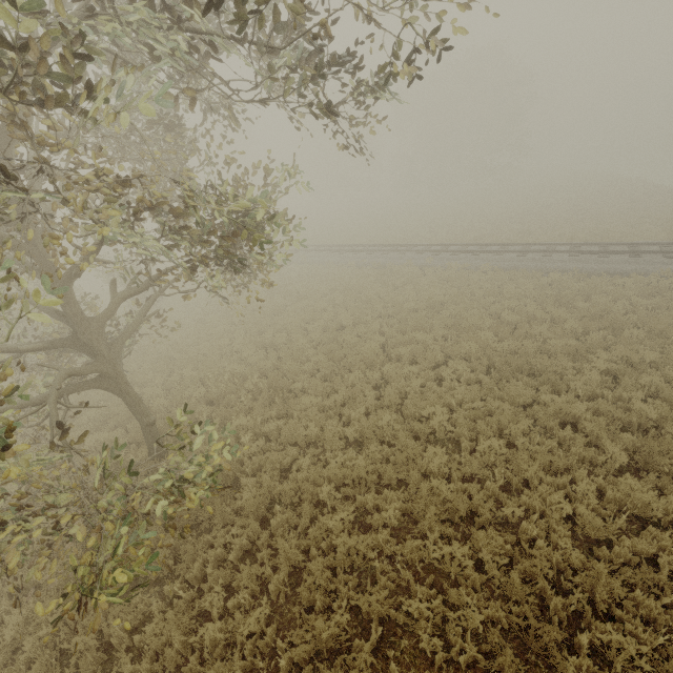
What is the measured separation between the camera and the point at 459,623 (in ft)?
17.2

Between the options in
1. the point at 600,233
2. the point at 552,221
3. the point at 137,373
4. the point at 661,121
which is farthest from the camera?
the point at 661,121

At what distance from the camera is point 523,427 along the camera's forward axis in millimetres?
8016

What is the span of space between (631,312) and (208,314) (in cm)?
1897

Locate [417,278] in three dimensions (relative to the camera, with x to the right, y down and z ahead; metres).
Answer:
(4.74, -3.39, 19.56)

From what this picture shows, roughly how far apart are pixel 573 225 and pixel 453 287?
13443 millimetres

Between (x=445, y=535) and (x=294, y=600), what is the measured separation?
2.97 m

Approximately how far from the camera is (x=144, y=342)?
1673cm

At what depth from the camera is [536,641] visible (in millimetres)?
4996

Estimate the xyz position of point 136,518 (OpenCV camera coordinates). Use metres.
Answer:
(-3.27, 2.98, 5.49)

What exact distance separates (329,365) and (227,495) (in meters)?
5.71

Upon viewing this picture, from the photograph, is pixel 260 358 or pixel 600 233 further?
pixel 600 233

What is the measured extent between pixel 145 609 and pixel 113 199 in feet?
22.9

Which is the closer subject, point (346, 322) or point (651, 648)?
point (651, 648)

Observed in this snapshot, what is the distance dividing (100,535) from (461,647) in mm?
5411

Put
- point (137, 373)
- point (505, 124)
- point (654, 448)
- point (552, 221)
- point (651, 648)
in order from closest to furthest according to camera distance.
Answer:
point (651, 648), point (654, 448), point (137, 373), point (552, 221), point (505, 124)

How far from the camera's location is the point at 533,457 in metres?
7.59

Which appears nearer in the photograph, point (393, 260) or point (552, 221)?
point (393, 260)

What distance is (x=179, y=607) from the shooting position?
598 cm

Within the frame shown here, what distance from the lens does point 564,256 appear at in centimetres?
1778
